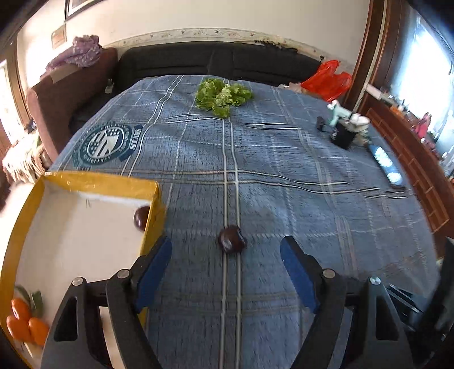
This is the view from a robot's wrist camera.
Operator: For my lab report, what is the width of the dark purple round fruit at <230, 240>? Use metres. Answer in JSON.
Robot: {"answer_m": 0.023}
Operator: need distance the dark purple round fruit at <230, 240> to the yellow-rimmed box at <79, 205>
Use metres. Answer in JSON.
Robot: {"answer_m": 0.206}
